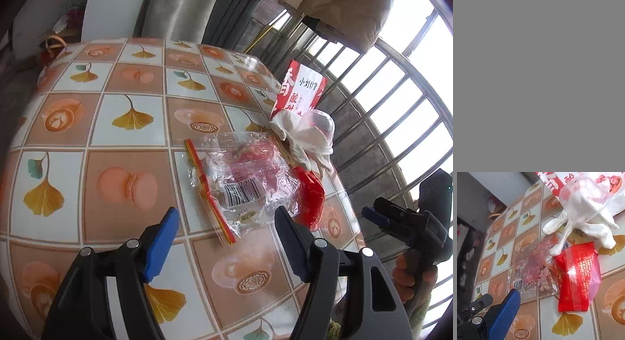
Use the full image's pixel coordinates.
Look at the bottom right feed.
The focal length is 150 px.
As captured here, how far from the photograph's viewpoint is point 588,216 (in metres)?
0.192

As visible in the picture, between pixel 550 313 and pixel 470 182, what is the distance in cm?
190.1

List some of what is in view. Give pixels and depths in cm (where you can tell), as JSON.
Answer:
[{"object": "red wrapper", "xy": [578, 277], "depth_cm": 18.3}, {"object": "clear bag", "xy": [535, 272]}]

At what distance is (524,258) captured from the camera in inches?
13.21

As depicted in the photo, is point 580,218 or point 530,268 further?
point 530,268

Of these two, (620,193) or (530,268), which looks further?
(530,268)

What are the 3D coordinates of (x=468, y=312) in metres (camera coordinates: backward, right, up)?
(-0.197, -0.116, -0.086)

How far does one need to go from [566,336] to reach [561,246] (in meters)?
0.132

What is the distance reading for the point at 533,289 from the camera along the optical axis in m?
0.272

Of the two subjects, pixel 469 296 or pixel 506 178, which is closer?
pixel 506 178

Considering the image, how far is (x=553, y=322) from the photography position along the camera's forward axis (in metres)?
0.210

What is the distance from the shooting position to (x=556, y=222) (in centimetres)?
26.0

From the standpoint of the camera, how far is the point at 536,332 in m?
0.221

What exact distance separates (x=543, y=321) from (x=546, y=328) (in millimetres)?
13

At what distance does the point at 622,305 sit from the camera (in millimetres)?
150

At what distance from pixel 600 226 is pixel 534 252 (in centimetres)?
14.9

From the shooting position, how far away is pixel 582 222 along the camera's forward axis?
20.1cm

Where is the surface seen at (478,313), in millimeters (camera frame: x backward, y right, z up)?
(-374, -187, -163)
